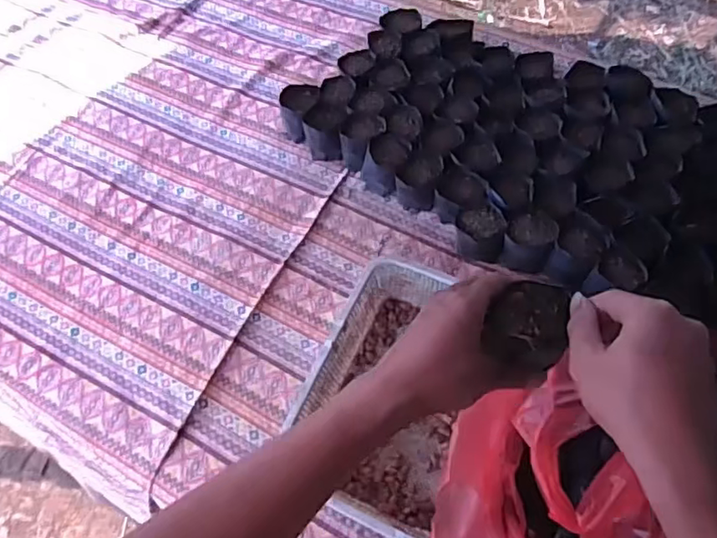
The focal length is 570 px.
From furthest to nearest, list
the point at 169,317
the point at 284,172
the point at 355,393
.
the point at 284,172 → the point at 169,317 → the point at 355,393

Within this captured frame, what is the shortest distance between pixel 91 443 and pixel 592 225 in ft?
2.281

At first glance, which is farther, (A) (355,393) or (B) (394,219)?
(B) (394,219)

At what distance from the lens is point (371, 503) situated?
66.6 cm

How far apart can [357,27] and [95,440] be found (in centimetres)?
80.1

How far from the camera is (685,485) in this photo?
0.314 metres

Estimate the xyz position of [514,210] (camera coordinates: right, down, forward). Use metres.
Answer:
(0.210, -0.079, 0.763)

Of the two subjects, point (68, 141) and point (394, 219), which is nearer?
point (394, 219)

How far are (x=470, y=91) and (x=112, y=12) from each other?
2.417 ft

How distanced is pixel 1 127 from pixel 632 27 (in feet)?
7.837

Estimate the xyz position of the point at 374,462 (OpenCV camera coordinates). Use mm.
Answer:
(20, 225, 690)

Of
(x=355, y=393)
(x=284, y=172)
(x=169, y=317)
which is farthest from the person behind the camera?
(x=284, y=172)

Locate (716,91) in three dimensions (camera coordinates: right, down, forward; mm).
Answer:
(1352, -671, 2100)

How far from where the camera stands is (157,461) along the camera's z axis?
708 mm

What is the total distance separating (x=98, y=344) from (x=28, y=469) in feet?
3.213

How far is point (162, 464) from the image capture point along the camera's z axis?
2.318ft

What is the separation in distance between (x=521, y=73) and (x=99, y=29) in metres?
0.798

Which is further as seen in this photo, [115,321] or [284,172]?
[284,172]

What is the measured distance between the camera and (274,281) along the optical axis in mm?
809

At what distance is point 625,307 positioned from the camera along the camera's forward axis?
0.381 m

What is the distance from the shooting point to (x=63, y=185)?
0.915 metres

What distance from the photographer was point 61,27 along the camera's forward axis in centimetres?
109.6

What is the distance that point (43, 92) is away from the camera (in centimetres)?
100.9
